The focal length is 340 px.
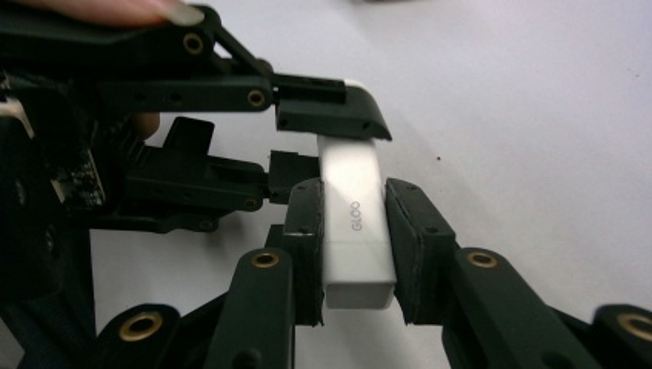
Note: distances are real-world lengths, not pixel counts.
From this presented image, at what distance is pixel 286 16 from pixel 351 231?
265 millimetres

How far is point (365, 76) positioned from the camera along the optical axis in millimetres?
231

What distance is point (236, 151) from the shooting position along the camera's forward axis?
20.8 cm

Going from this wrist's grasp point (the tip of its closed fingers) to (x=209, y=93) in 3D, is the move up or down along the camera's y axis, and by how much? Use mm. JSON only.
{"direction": "up", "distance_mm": 35}

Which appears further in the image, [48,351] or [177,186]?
[48,351]

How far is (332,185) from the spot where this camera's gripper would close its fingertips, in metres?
0.027

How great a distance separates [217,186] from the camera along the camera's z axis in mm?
127

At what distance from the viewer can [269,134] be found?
213mm

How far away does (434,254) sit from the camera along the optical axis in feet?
0.211

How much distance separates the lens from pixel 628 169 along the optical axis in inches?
6.57

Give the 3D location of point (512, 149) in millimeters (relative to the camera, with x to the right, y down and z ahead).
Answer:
(103, -19, 182)

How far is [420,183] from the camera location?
7.02 inches

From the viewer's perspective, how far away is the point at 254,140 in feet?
0.694

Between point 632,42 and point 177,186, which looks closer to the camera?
point 177,186

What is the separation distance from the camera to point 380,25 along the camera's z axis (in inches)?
10.32

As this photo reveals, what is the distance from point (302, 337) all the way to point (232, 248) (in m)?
0.057

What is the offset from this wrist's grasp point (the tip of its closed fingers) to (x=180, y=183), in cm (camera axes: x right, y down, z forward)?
(-6.2, -0.7, 1.0)

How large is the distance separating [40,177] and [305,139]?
132mm

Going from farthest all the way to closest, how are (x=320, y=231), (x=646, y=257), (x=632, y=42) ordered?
1. (x=632, y=42)
2. (x=646, y=257)
3. (x=320, y=231)

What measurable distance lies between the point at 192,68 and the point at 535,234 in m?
0.160

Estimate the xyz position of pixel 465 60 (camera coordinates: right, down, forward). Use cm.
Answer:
(9.5, -8.4, 22.7)

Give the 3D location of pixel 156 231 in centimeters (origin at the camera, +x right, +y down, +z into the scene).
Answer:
(-6.7, 1.9, 13.2)

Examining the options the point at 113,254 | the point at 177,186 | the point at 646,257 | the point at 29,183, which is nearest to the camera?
the point at 29,183

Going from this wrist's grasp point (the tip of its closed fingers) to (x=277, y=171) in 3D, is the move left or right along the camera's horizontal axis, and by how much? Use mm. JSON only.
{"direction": "left", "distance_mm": 28}

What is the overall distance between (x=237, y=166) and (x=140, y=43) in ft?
0.188

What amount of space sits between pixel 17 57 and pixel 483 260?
4.80 inches

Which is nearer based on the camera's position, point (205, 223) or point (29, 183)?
point (29, 183)
